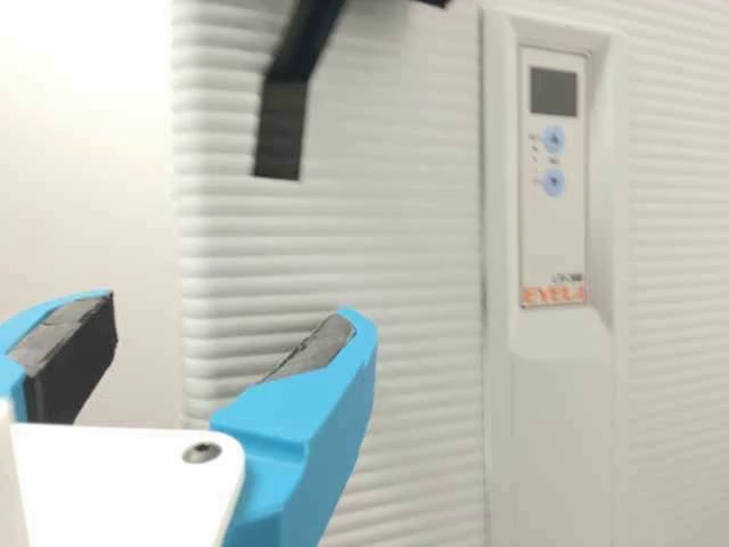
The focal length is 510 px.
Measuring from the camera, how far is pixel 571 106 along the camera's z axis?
0.690ft

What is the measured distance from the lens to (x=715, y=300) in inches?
9.34

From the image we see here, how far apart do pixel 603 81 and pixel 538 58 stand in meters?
0.030

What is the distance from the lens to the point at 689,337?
23.4 centimetres

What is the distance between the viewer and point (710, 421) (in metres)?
0.239

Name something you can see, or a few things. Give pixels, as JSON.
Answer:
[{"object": "tape strap", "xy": [281, 125]}, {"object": "door", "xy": [342, 251]}]

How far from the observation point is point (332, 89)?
17.6cm

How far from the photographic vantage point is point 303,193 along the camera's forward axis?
0.173 meters

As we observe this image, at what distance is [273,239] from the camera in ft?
0.559

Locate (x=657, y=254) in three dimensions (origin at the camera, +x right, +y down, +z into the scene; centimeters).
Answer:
(12.9, -0.8, 22.8)

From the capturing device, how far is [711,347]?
237 millimetres

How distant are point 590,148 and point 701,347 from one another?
107 mm

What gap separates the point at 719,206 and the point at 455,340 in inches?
5.69

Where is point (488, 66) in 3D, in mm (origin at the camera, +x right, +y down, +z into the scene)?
(47, -78, 195)

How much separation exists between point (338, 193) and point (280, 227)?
0.024 meters
